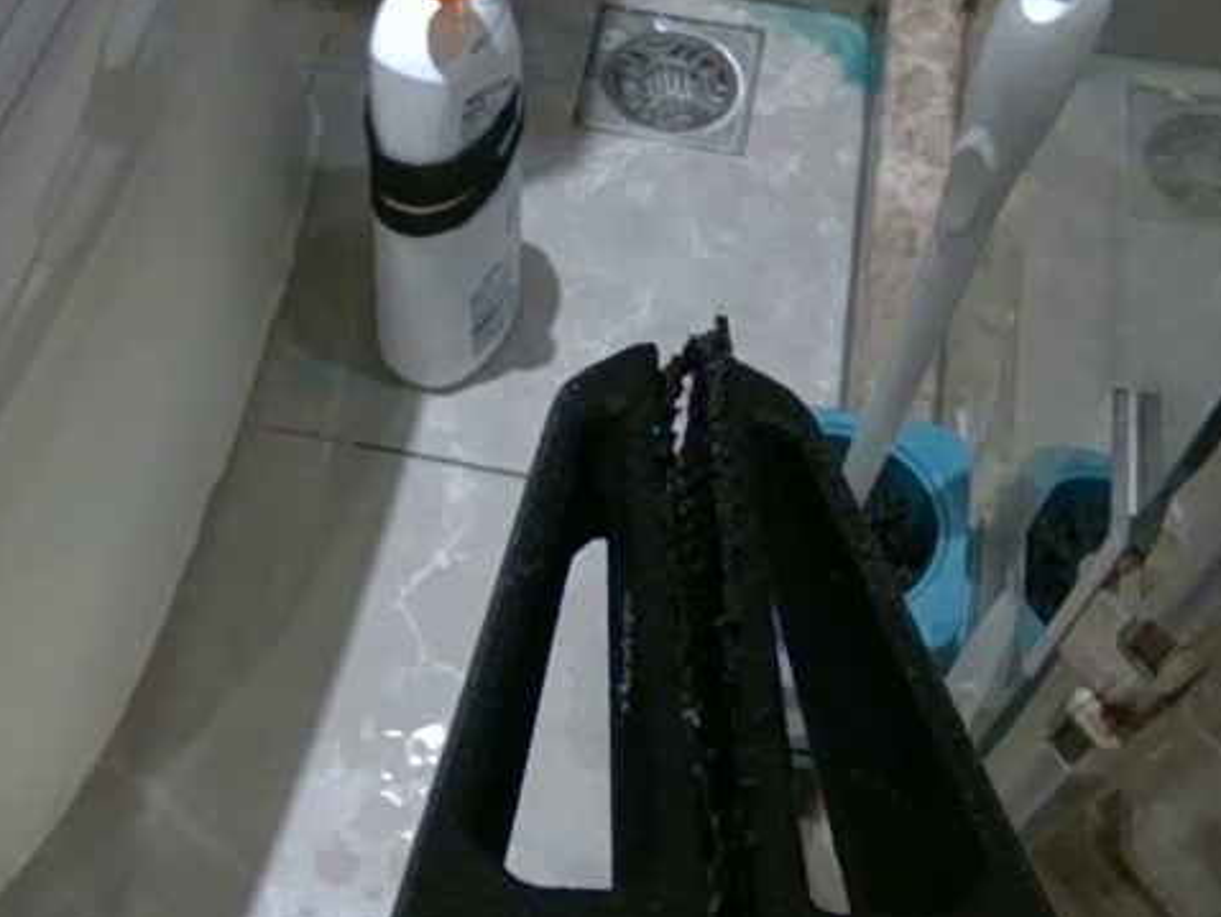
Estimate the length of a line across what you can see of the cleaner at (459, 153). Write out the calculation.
Actual span ≈ 6.4 cm
Opposite edges: (371, 153), (517, 153)
Span in the image = 517 - 371 = 146 px
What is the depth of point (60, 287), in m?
0.479
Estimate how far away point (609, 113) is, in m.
0.947
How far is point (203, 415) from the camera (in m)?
0.800
